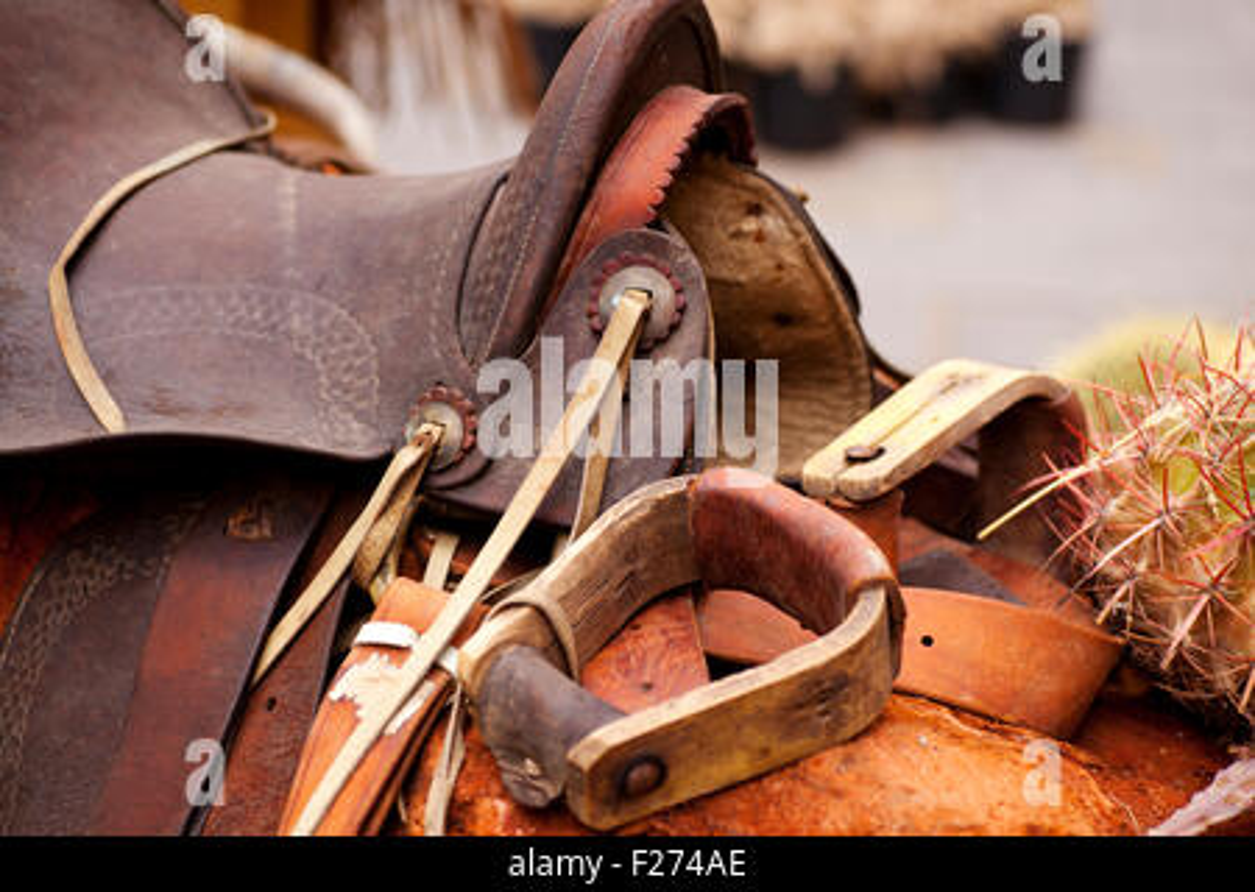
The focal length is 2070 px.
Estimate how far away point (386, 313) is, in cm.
79.4
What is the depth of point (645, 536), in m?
0.709
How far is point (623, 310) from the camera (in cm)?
74.3
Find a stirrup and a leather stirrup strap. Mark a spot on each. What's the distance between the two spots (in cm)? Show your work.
Stirrup: pixel (715, 714), depth: about 63.6 cm
Leather stirrup strap: pixel (489, 556), depth: about 72.1 cm
Gap across the image: about 8.7 cm
Depth gap = 72.1 - 63.6 = 8.5 cm
Distance = sqrt(gap across the image^2 + depth gap^2) = sqrt(8.7^2 + 8.5^2) = 12.2 cm
